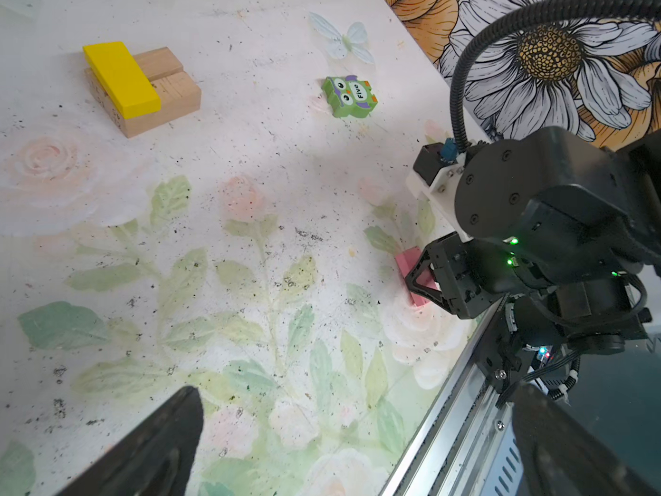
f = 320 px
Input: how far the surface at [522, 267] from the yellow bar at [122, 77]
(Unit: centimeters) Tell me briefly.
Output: Close to 35 centimeters.
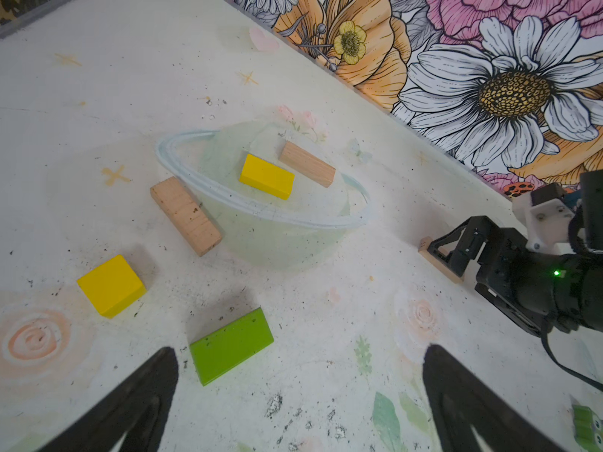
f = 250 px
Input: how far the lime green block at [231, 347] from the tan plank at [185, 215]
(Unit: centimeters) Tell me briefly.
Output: Close to 12 centimeters.
